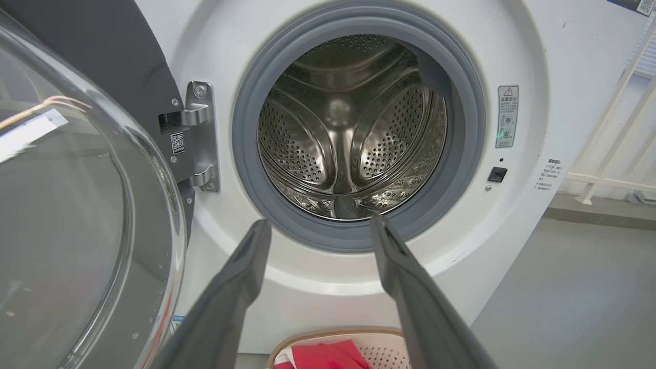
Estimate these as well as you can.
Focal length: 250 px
Tell me the distance from the camera to the point at (448, 152).
Roughly 38.5cm.
Of the point at (215, 144) and the point at (112, 22), which sits deeper in the scene?
The point at (215, 144).
Tell me if the point at (538, 253) is nearer to the camera than 200cm. (Y/N)
Y.
Depth reading at the point at (175, 56)?
Roughly 25.9cm.
What is the depth value of the point at (374, 329)?
Roughly 45.4cm.
How far away from the viewer does the point at (590, 101) sit?
Roughly 29.3cm.
Next, the distance between the point at (215, 144) and the point at (448, 152).
Roughly 33.5cm.
